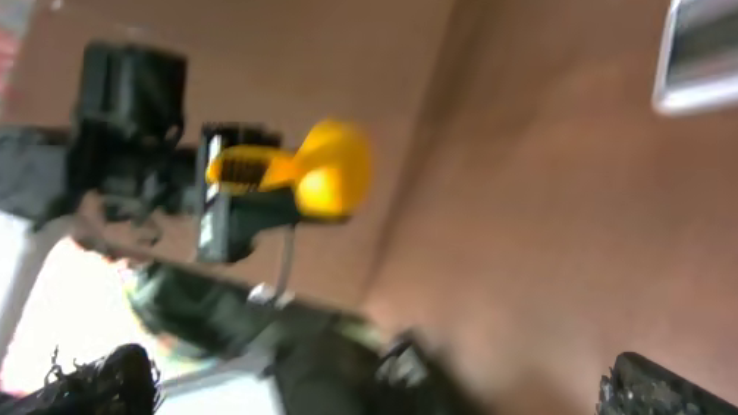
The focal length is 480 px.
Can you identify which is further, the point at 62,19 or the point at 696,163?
the point at 62,19

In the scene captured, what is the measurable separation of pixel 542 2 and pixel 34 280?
560mm

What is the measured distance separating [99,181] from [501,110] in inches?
16.18

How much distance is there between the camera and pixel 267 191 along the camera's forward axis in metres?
0.322

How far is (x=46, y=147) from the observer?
1.131ft

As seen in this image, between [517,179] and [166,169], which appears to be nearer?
[166,169]

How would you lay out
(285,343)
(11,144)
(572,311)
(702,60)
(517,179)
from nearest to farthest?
(702,60), (572,311), (11,144), (285,343), (517,179)

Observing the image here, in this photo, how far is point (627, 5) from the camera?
1.165 feet

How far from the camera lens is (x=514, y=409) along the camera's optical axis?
353 mm

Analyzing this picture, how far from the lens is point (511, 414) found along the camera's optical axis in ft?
1.166

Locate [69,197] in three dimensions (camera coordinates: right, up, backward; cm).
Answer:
(-22.4, 0.8, -36.3)

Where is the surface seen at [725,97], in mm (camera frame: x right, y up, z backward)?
(182, 56, -233)

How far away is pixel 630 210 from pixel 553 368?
0.388ft

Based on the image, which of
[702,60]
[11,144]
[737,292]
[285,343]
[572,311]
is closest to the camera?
[737,292]

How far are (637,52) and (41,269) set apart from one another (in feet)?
1.580

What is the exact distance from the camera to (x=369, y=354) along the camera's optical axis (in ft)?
1.486

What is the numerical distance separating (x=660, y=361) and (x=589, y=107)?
0.674 feet

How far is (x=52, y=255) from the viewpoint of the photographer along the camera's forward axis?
39.1 cm

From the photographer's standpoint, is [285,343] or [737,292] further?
[285,343]

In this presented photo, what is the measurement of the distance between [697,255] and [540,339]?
0.458 feet

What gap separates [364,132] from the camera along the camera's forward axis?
38.79 inches

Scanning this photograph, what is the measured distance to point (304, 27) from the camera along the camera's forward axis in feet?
3.154

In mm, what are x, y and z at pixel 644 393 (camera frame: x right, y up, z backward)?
(48, -33, -82)
